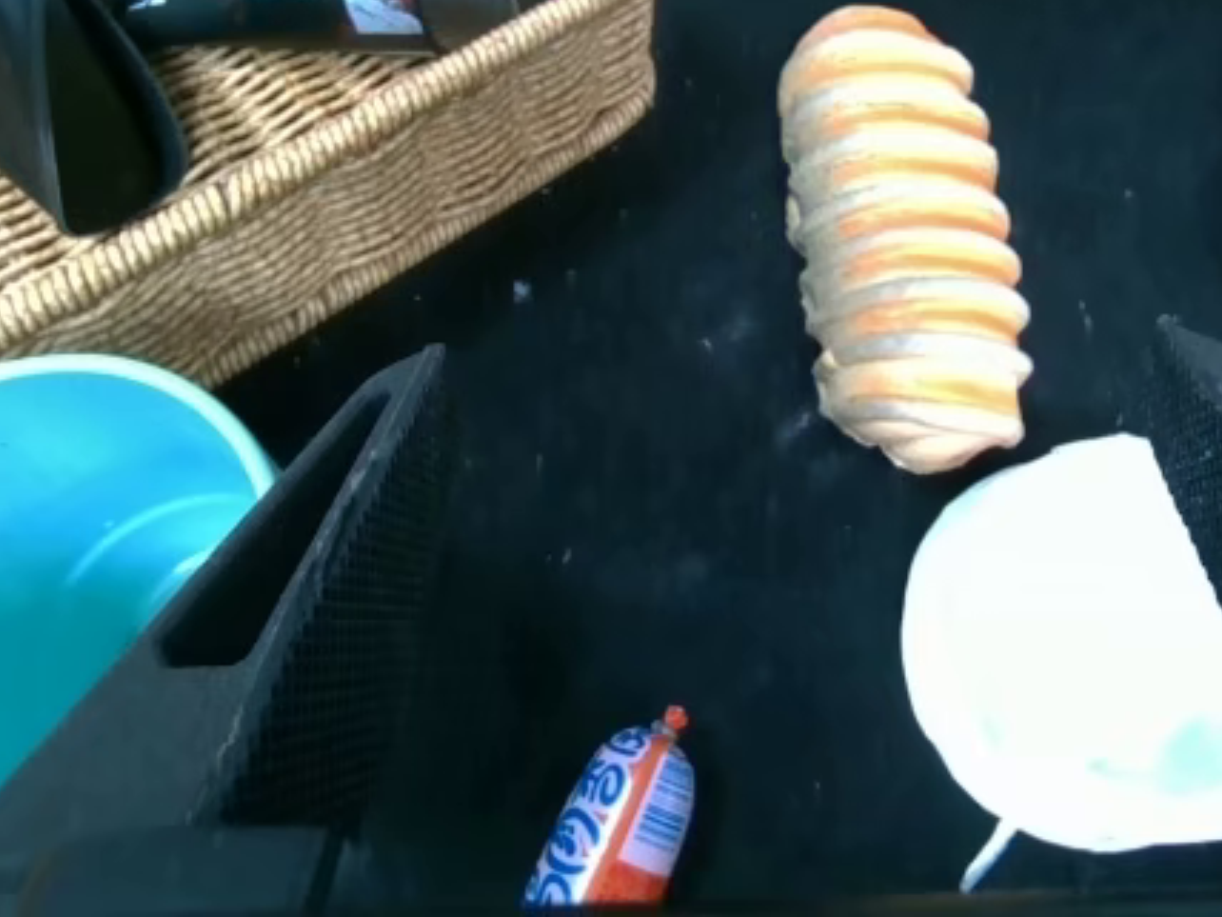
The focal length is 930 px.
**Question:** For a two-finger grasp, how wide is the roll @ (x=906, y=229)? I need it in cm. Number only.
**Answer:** 6

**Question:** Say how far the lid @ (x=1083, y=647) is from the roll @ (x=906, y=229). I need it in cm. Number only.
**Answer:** 12

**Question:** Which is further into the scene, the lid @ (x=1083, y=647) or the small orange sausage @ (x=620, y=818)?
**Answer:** lid

